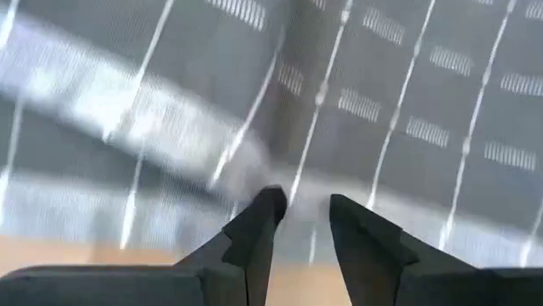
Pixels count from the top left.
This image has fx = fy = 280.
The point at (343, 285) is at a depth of 137 mm.
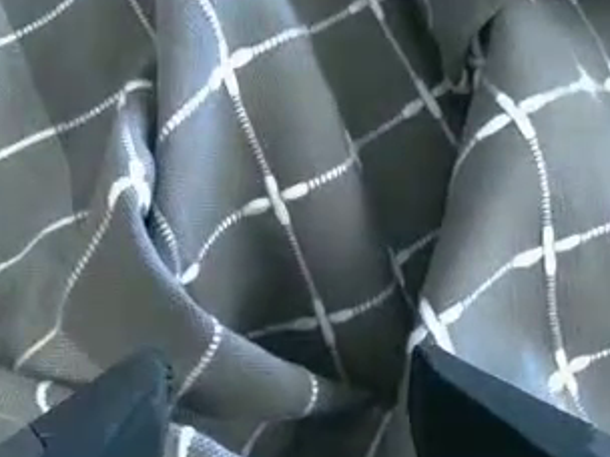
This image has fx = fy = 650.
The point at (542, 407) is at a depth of 82 mm.
